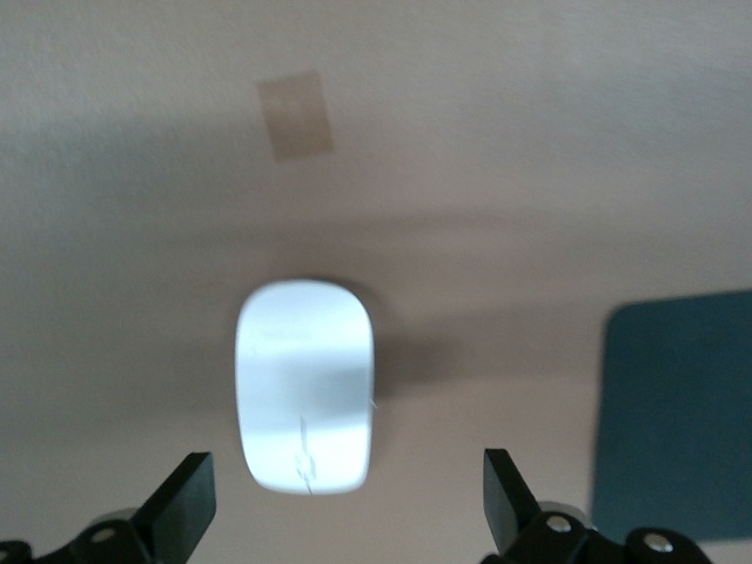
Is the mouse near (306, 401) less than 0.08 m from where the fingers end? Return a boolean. True
